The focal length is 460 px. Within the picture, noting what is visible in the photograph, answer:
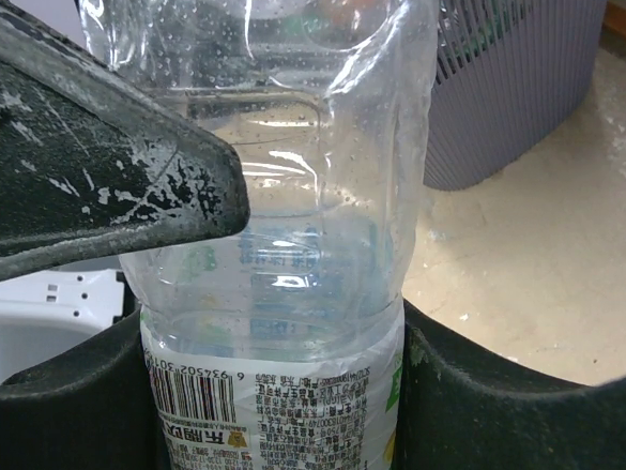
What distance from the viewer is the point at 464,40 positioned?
10.72 inches

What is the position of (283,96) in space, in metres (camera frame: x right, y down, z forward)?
(-0.005, -0.023, 0.077)

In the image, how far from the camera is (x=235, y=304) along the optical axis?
8.0 centimetres

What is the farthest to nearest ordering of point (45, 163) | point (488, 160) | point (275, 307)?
point (488, 160)
point (275, 307)
point (45, 163)

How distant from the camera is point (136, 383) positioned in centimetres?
8.3

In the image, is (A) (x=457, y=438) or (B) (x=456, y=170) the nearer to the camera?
(A) (x=457, y=438)

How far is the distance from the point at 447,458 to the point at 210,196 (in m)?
0.053

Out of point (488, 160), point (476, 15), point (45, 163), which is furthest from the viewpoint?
point (488, 160)

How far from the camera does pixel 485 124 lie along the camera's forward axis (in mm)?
372

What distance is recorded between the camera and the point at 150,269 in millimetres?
80

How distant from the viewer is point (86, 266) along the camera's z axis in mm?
454

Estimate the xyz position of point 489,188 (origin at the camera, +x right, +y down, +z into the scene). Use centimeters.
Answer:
(17.4, -4.6, 47.0)

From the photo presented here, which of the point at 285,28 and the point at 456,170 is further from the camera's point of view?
the point at 456,170

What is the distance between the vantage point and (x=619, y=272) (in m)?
0.401

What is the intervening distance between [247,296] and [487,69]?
28.6 cm

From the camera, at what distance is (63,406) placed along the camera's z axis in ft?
0.183

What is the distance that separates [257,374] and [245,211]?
3.1 centimetres

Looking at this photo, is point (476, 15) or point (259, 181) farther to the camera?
point (476, 15)

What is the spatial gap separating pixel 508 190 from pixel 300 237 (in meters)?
0.430

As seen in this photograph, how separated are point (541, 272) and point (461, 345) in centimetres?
37.9

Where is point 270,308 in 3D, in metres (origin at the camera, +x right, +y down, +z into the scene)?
(-0.008, 0.013, 0.080)

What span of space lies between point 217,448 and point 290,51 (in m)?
0.072

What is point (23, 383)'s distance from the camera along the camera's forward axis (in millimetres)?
66
